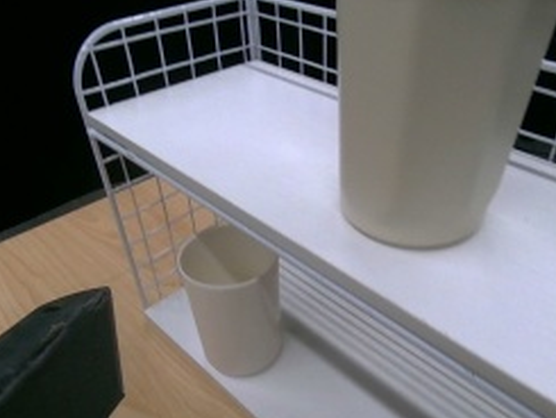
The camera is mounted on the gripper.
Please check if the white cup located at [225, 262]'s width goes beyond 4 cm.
yes
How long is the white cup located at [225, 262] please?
roughly 11.6 cm
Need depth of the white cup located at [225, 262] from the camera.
roughly 38.8 cm
